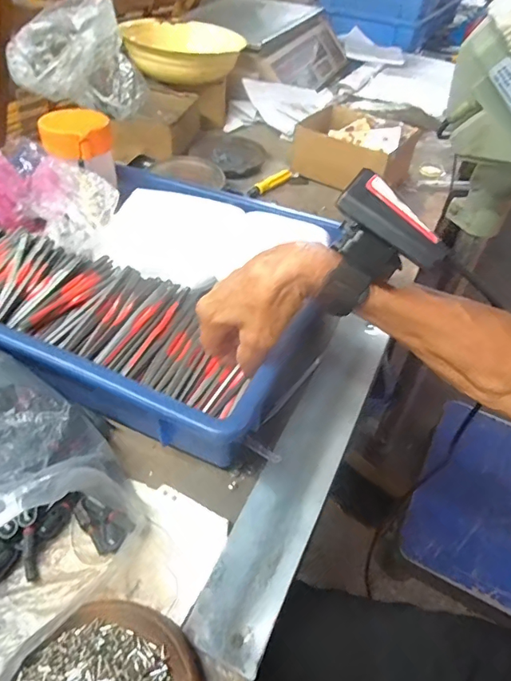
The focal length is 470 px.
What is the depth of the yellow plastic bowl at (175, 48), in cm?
76.9
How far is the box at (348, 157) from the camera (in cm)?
68.1
